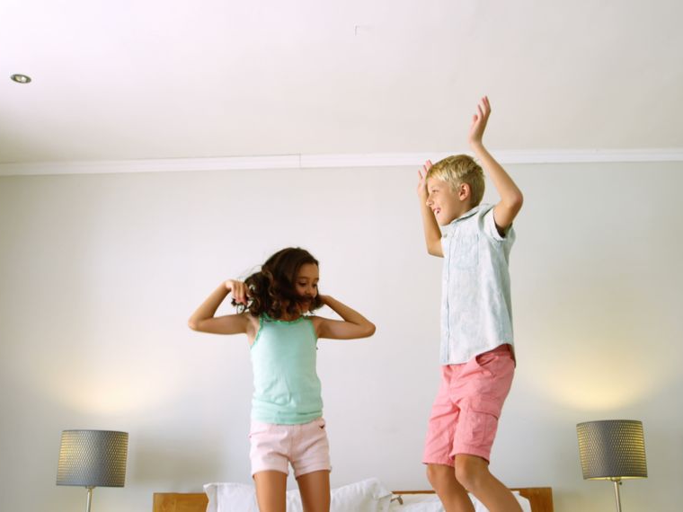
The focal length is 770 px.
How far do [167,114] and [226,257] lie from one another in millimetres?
746

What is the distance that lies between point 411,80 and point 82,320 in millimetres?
1944

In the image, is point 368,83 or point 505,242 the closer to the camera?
point 505,242

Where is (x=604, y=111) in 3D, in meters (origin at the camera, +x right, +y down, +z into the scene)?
(1.18, -0.65, 3.46)

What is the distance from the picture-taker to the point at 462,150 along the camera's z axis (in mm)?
3817

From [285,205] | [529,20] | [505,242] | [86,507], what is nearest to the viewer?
[505,242]

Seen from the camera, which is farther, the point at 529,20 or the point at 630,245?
the point at 630,245

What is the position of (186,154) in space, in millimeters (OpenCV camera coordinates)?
(-779, -513, 3901)

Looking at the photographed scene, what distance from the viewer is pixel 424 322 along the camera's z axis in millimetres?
3649

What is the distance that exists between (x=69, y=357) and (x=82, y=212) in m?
0.73

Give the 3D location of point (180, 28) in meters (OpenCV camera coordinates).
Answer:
(-0.59, -0.83, 2.83)

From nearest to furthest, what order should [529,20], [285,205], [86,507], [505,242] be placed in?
[505,242]
[529,20]
[86,507]
[285,205]

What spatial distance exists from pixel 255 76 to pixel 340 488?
5.63 ft

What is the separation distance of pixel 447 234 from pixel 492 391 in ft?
1.72

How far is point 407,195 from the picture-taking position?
12.6ft

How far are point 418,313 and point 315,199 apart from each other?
764mm

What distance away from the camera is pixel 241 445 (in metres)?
3.50

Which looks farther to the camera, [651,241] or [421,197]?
[651,241]

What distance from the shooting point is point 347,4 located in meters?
2.69

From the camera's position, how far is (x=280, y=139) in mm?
3731

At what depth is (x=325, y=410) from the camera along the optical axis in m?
3.54

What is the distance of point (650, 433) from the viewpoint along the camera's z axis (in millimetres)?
3479

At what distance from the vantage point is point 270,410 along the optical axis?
2170 millimetres
